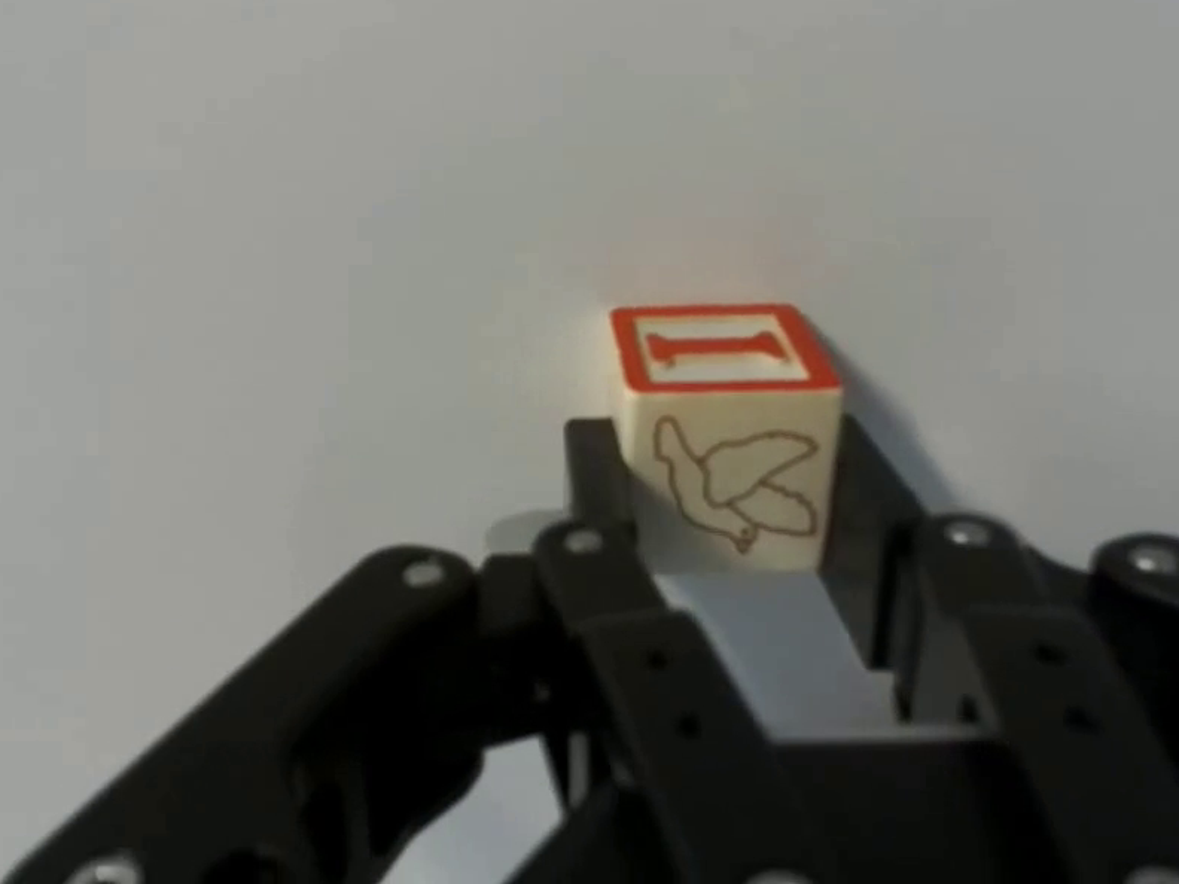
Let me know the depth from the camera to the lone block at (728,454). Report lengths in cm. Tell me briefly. The lone block at (728,454) sits 14.8 cm from the camera.
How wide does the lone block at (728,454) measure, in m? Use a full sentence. From the image, the width of the lone block at (728,454) is estimated at 0.030 m.
